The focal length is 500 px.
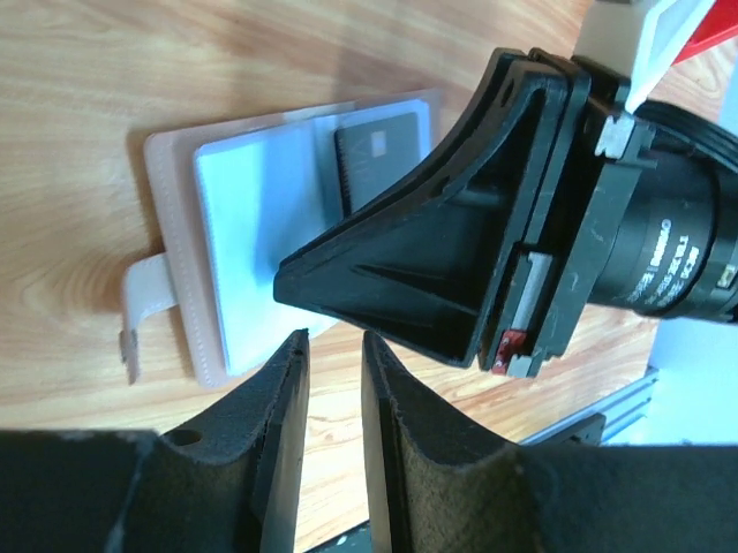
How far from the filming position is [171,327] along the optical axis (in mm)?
193

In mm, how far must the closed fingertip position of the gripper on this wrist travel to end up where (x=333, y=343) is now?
113

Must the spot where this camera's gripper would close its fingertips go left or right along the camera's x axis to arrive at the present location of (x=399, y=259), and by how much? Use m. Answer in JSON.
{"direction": "right", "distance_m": 0.021}

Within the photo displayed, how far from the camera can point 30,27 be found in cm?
13.8

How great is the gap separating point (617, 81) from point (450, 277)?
0.254 ft

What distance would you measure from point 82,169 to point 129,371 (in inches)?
2.98

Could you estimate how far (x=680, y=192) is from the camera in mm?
156

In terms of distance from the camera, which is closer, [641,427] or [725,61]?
[725,61]

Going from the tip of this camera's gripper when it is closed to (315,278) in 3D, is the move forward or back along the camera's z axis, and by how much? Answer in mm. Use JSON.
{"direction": "forward", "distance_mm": 40}

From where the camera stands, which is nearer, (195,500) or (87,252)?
(195,500)

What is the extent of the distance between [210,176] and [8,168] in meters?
0.062

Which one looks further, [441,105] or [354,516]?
[354,516]

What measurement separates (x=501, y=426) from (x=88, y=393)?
0.340 meters

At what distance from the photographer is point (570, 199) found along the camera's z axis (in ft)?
0.503

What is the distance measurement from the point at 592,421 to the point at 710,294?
453mm

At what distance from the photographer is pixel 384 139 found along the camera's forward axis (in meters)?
0.230

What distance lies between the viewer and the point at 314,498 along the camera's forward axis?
0.280 m

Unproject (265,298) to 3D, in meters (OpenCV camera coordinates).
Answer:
(-0.044, 0.010, 0.211)

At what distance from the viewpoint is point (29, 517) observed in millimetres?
29

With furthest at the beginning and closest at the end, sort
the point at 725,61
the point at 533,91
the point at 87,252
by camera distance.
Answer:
the point at 725,61 → the point at 87,252 → the point at 533,91

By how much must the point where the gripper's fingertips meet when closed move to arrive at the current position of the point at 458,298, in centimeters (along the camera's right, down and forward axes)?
(4.1, -1.1, 2.6)

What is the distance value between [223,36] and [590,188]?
0.136 metres

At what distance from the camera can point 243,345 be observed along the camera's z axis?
209 mm

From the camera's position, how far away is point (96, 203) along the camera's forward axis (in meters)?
0.162

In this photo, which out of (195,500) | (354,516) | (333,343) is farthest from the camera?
(354,516)

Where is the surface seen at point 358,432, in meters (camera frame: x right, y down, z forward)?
(-0.007, 0.092, 0.292)

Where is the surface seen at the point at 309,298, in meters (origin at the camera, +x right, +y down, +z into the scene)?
(-0.023, 0.009, 0.194)
